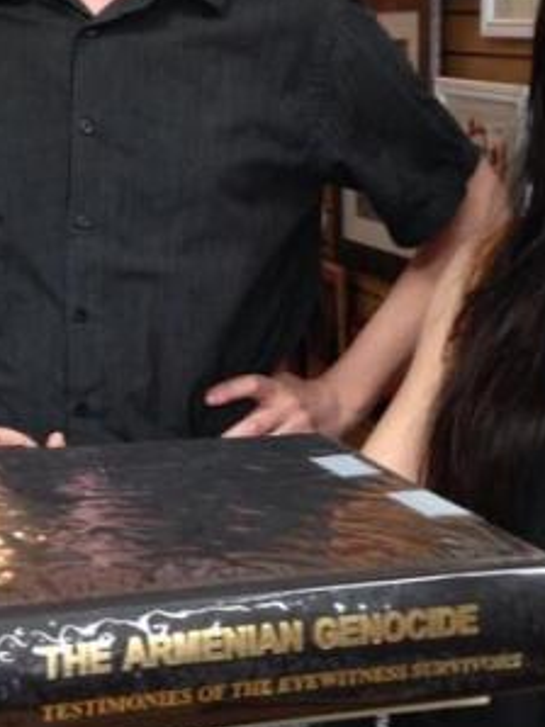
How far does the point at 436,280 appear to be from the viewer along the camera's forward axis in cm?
150

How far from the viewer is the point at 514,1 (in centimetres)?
225

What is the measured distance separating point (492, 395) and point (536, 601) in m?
0.60

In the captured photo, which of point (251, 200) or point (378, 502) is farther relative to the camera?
point (251, 200)

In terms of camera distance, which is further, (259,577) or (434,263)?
(434,263)

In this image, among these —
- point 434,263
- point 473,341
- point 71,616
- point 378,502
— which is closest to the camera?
point 71,616

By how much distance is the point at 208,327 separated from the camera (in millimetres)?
1309

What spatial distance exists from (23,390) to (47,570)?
0.88 metres

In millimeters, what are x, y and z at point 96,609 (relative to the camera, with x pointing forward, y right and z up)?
(447, -57, -79)

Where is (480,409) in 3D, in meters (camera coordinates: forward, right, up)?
(1.09, 0.16, -0.04)

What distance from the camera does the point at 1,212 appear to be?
1.35 meters

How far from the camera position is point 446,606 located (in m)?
0.49

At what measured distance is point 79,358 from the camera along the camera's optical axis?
130 centimetres

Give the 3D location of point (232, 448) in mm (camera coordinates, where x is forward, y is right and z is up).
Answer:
(650, -19, -40)

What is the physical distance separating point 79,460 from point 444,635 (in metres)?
0.20

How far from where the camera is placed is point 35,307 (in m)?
1.33

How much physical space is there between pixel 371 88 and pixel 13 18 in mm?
357

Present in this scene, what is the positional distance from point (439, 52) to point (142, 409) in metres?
1.36

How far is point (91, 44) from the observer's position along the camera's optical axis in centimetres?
132

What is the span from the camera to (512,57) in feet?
7.53

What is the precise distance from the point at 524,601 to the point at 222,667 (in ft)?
0.38

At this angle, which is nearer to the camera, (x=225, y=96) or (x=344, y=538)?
(x=344, y=538)

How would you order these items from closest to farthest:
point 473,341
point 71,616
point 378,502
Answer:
point 71,616, point 378,502, point 473,341
